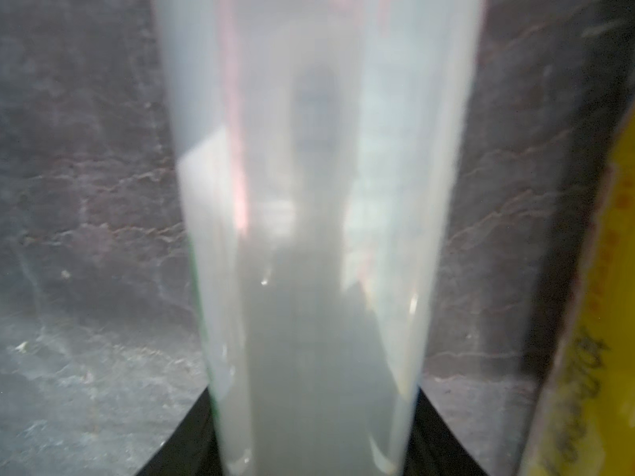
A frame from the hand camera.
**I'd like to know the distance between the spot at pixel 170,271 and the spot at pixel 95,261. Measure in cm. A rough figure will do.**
around 3cm

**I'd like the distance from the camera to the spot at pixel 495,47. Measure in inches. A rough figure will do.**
around 3in

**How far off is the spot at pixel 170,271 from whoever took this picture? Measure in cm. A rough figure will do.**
around 9cm

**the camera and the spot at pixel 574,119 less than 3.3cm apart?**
nope

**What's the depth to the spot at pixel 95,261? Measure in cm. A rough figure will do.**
around 10cm

